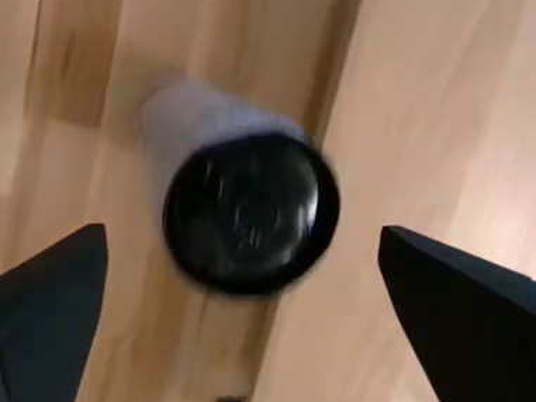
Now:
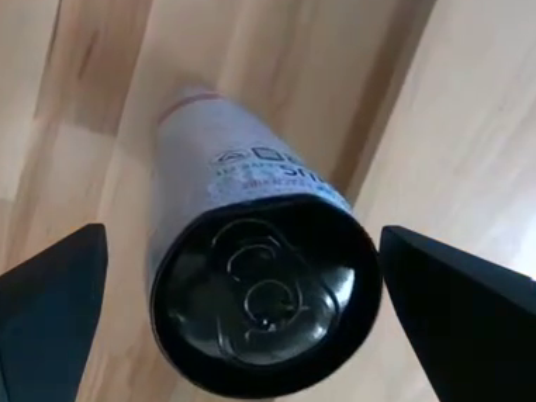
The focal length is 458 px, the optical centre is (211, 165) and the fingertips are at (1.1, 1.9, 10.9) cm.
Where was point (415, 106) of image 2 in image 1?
[357, 81]
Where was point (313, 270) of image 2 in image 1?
[287, 192]
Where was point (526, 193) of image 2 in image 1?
[455, 153]
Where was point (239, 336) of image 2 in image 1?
[235, 249]
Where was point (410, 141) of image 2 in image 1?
[355, 113]
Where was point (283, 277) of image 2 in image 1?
[265, 200]
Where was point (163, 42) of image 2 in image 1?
[135, 39]
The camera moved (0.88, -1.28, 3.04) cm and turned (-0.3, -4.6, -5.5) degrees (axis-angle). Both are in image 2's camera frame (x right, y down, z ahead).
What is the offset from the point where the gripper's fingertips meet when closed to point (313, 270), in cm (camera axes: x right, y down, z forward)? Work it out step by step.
Match in image 1: (287, 192)
Lens distortion: small
Corrected for the turn = (287, 192) rotated by (0.3, 4.6, 5.5) degrees = (322, 199)
Shift in y = 199 − 270 = -71 px
Pixels from centre = 199 − 165 = 34 px
Depth = (focal length × move down − pixels from centre × move ahead) / shift = (458 × (-1.28) − 34 × 3.04) / (-71) = (-586.24 − 103.36) / (-71) = -689.6 / (-71) = 9.7 cm
Right of the camera = (x − centre x) × depth / focal length = (313 − 211) × 9.7 / 458 = 2.2 cm
Down from the camera = (y − centre y) × depth / focal length = (270 − 165) × 9.7 / 458 = 2.2 cm
From the fingertips = (right, down, depth) − fingertips = (2.2, 2.2, 9.7) − (1.1, 1.9, 10.9) = (1.1, 0.3, -1.2) cm
Would the fingertips close on that exact spot? yes
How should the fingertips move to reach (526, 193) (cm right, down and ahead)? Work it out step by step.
Match in image 1: (455, 153)
Lens distortion: small
Corrected for the turn = (455, 153) rotated by (0.3, 4.6, 5.5) degrees = (505, 176)
Shift in x = 505 − 526 = -21 px
Pixels from centre = 505 − 211 = 294 px
Depth = (focal length × move right − pixels from centre × move ahead) / shift = (458 × 0.88 − 294 × 3.04) / (-21) = (403.04 − 893.76) / (-21) = -490.72 / (-21) = 23.4 cm
Right of the camera ≈ 16.3 cm
Down from the camera ≈ 1.4 cm
From the fingertips = (right, down, depth) − fingertips = (16.3, 1.4, 23.4) − (1.1, 1.9, 10.9) = (15.2, -0.5, 12.5) cm
Would the fingertips close on that exact spot? no
